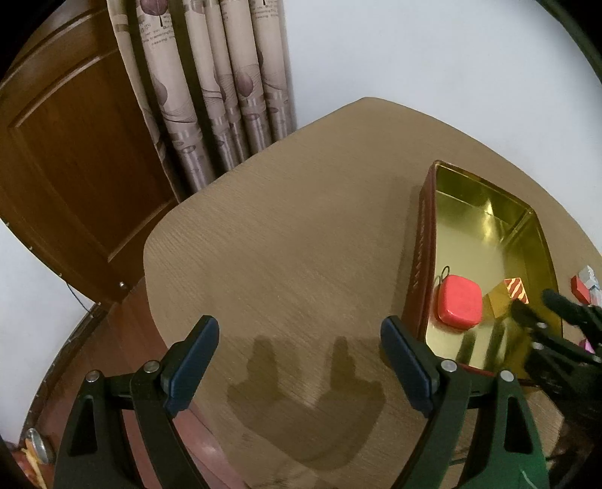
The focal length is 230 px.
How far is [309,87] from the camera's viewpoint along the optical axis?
1.847 feet

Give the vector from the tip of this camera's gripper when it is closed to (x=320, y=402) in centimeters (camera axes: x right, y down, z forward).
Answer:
(1.3, 7.2, 1.9)

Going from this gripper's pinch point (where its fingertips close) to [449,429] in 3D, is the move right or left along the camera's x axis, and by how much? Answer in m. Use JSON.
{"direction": "right", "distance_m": 0.040}

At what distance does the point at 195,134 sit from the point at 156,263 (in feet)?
1.524

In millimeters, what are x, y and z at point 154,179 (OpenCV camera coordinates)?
(-458, -242, 583)

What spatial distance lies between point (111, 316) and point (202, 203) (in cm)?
89.7

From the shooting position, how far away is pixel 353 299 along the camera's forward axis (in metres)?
0.194

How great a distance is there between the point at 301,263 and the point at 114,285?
879 millimetres

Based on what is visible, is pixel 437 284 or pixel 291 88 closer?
pixel 437 284

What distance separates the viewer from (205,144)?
23.07 inches

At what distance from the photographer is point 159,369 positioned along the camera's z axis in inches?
2.56

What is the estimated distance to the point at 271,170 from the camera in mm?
298

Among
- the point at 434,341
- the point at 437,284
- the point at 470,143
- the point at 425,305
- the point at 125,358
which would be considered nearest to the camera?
the point at 425,305

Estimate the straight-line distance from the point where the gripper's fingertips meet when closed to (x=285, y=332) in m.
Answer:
0.058

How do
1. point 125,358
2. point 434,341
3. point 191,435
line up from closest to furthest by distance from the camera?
point 434,341
point 191,435
point 125,358

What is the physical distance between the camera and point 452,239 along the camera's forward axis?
219mm

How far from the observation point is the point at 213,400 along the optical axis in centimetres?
15.0

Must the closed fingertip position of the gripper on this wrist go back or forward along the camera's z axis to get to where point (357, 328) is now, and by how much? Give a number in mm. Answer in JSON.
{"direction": "forward", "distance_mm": 49}

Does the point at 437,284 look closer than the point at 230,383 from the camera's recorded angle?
No

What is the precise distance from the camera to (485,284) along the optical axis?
0.187m

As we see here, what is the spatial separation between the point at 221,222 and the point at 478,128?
1.842 feet

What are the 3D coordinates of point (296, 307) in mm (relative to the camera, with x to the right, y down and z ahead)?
(-6, 42, 193)

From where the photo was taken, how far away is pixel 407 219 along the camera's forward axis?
24.1cm

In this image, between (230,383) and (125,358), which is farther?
(125,358)

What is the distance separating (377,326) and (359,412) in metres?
0.072

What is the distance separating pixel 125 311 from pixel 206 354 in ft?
3.193

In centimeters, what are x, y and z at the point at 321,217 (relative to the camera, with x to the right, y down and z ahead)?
(1.9, -4.4, 24.6)
